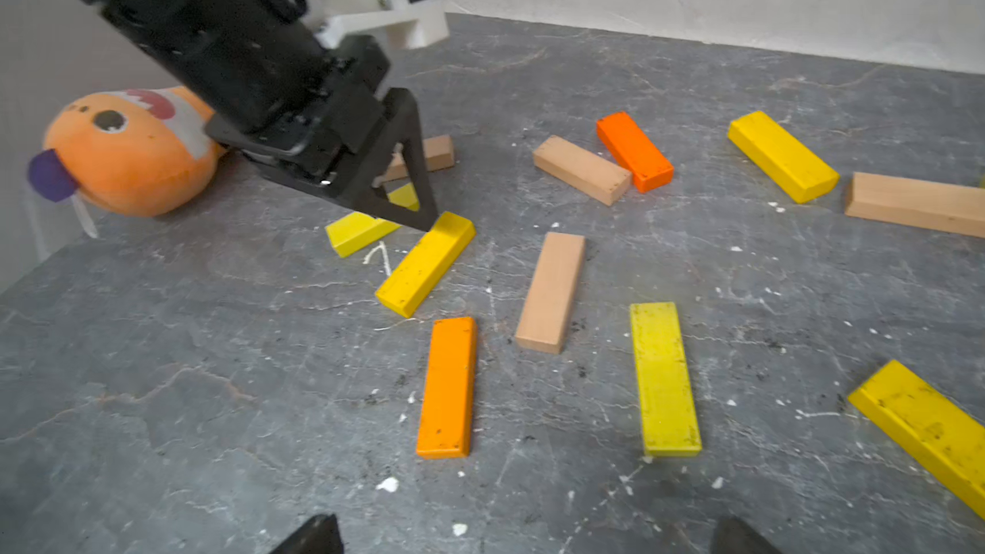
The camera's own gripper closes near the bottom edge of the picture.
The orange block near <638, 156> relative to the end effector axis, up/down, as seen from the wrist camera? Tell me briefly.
Estimate: 53 mm up.

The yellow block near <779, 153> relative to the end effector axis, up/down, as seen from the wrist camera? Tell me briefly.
Estimate: 57 mm up.

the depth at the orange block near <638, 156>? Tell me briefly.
Roughly 330 mm from the viewpoint.

